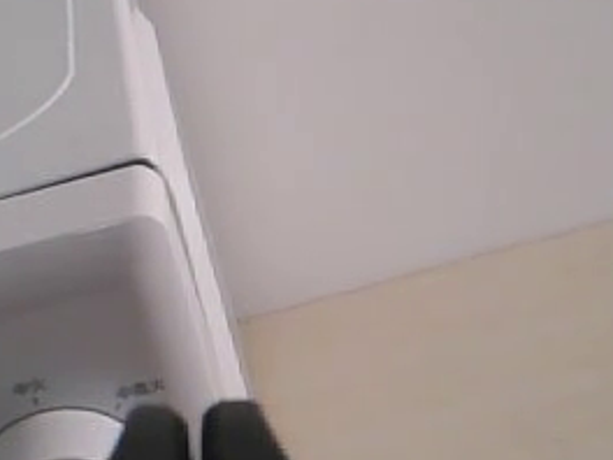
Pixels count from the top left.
1. At what distance from the camera does the point at 342,272 appear (centimetres)? A rough figure will do.
69 cm
2. How far is the point at 45,242 from where the picture was taken (centimetres)? A rough figure will do.
27 cm
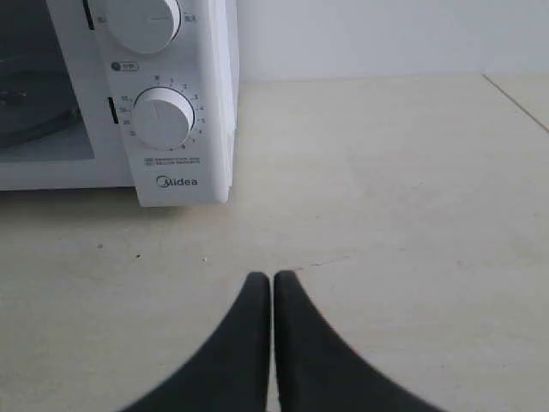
3. At what distance from the camera does the Midea logo at pixel 177,182 appear (centimetres)? A rough figure will do.
37 cm
4. How far is the point at 118,126 from where the picture was taken (centimetres)? A rough figure will do.
37 cm
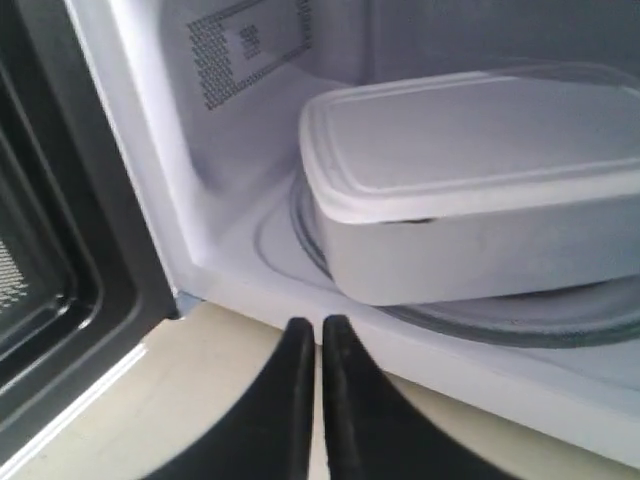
5. At what distance from the camera does the point at 328,362 appear (centimetres)? A rough figure will do.
9 cm
6. How far is the point at 430,48 from where the picture was taken (centimetres)? A rough figure will do.
42 cm
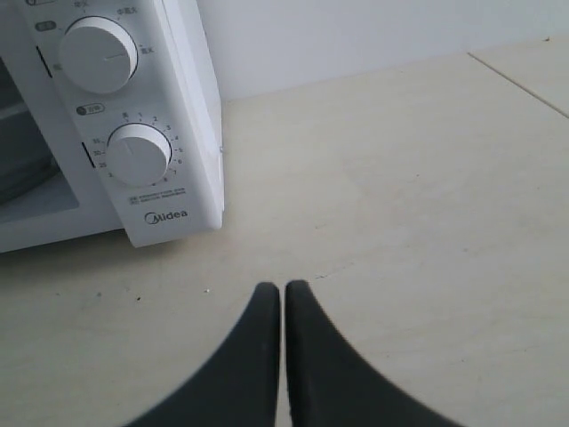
7. At what distance from the camera does the point at 43,165 appear (centimetres)? A rough figure will do.
46 cm
8. How far is the white wall at pixel 374,36 from where the picture was taken (centimetres)? A rough figure will do.
67 cm
